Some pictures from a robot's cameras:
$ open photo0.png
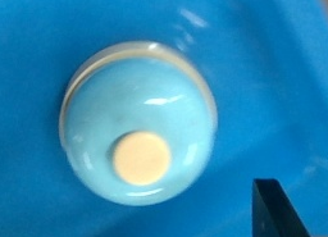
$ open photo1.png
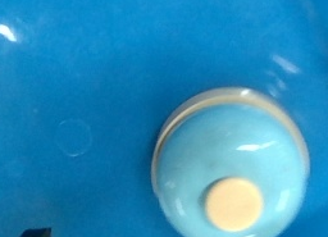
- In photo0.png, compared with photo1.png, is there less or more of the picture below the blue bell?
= more
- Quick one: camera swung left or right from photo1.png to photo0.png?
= right
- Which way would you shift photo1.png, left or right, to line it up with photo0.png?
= left
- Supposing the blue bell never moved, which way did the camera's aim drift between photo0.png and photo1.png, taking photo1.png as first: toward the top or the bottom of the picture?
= the bottom
